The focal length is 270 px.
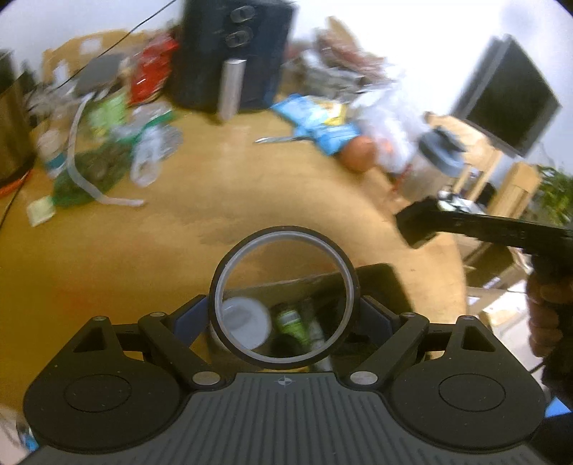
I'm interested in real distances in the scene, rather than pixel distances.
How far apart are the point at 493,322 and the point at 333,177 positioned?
3.352 ft

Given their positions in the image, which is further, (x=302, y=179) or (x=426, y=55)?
(x=426, y=55)

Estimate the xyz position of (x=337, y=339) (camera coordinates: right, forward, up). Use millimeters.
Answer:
(29, 133, -54)

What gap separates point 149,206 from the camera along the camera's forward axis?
365 mm

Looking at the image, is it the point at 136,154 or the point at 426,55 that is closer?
the point at 136,154

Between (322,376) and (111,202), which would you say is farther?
(111,202)

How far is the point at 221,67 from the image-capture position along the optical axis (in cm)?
45.1

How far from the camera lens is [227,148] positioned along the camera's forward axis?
489mm

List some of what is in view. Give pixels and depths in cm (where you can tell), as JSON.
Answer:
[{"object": "thin black-rimmed tape ring", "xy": [283, 299]}, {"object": "round yellow wooden desk", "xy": [143, 243], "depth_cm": 32.8}]

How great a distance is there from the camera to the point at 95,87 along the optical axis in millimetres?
292

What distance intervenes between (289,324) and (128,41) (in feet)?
2.937

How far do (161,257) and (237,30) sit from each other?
0.436 meters

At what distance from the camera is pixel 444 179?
364 millimetres

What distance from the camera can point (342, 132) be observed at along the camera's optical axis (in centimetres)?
56.1

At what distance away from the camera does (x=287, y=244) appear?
38.9cm

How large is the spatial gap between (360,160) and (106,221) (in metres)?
0.473

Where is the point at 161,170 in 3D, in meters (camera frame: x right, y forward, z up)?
(-0.209, 0.412, 0.117)

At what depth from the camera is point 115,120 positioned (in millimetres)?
403
